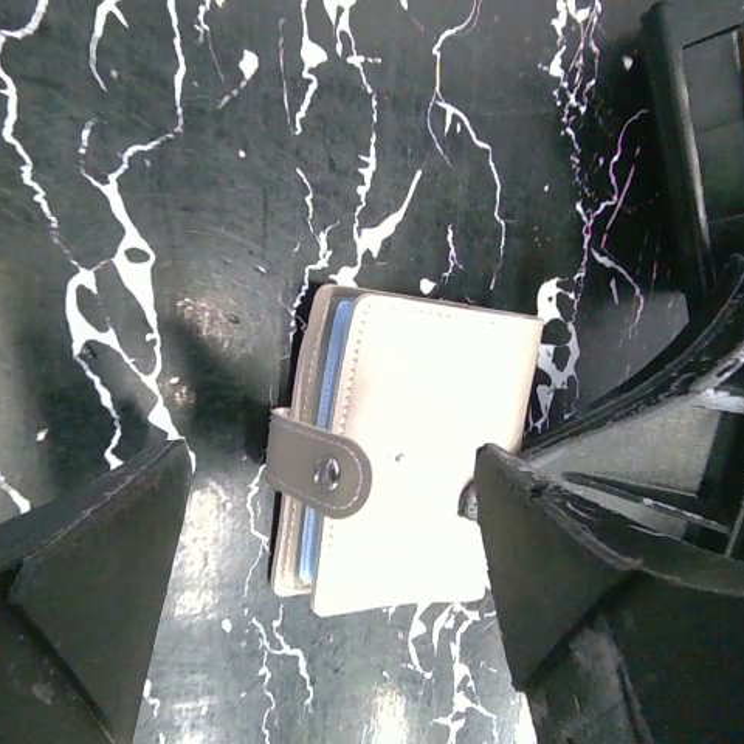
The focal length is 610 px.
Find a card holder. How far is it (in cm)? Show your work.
Location: (434, 380)
Edges: (360, 610), (422, 300)
Span in pixels = sqrt((422 - 360)**2 + (610 - 300)**2) = 316 px
Physical span ~ 10.4 cm
Distance from the camera = focal length * physical span / span in pixels = 610 * 10.4 / 316 = 20.1 cm
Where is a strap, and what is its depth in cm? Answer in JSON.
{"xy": [321, 468], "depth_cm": 15.8}
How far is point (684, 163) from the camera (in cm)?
21.4
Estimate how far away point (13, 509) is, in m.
0.17
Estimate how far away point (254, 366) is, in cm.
19.1
